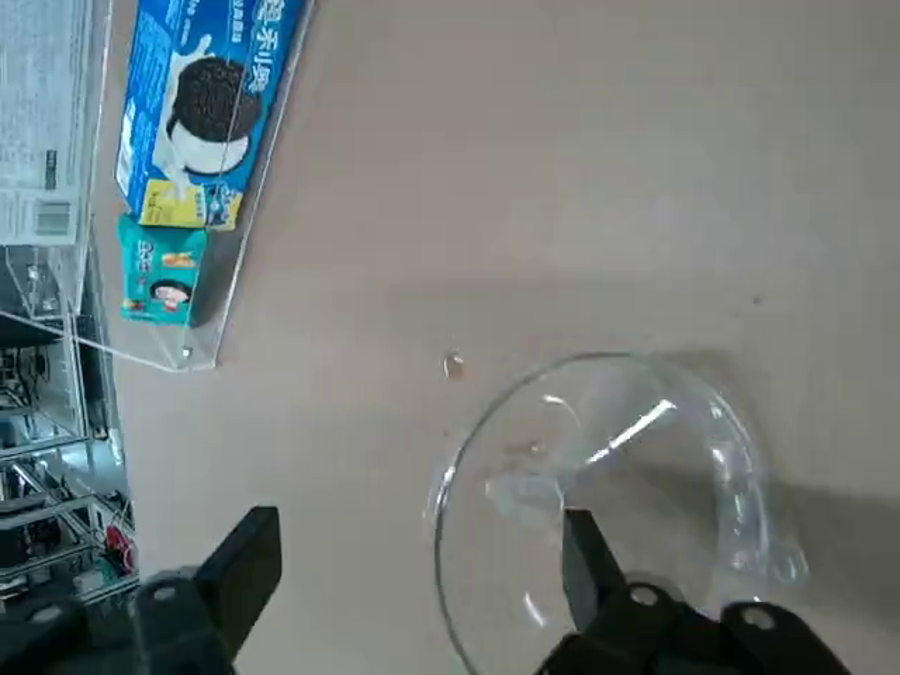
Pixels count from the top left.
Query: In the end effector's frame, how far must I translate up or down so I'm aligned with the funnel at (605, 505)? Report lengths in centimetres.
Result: Down by 2.3cm
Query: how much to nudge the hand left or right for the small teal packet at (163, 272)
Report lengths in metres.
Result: Left by 0.195m
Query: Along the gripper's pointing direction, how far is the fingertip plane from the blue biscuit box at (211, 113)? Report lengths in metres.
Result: 0.183m
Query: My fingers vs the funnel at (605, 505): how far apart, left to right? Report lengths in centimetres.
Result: Right by 6.9cm
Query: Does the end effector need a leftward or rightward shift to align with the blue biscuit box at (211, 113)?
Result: Left
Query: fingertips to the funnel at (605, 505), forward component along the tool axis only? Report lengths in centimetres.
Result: 6.5cm
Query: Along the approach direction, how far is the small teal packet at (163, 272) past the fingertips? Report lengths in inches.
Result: 8.9in
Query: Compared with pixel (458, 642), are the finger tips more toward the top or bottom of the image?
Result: Top
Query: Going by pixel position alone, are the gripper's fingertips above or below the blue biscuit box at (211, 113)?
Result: Below
